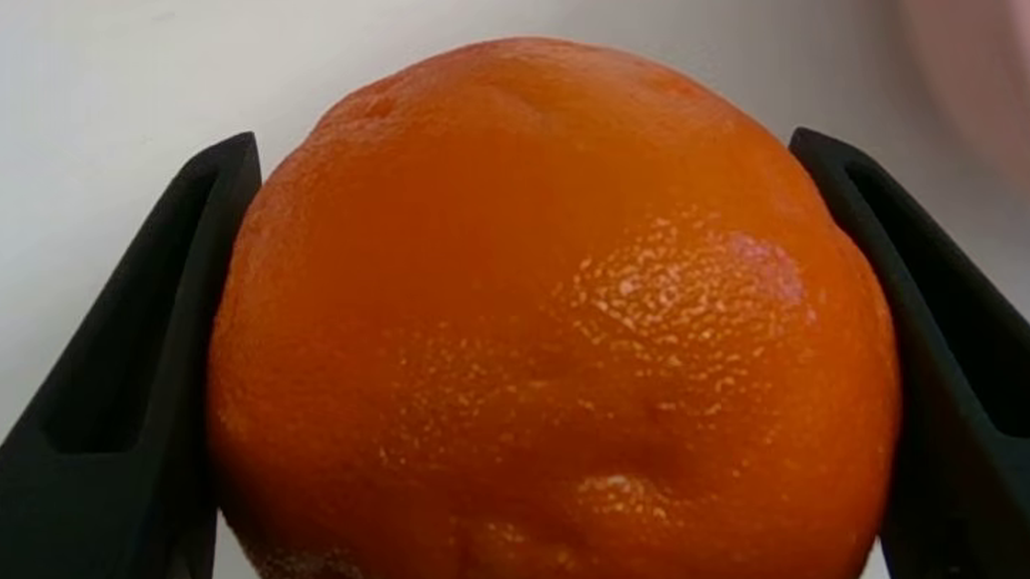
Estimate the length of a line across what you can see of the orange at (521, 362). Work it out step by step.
Real span ≈ 6.1 cm
Edges: (209, 361), (895, 365)
Span in pixels = √((895 − 209)² + (365 − 361)²) = 686 px
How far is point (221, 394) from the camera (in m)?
0.081
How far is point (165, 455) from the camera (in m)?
0.075
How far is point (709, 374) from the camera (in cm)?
6.9
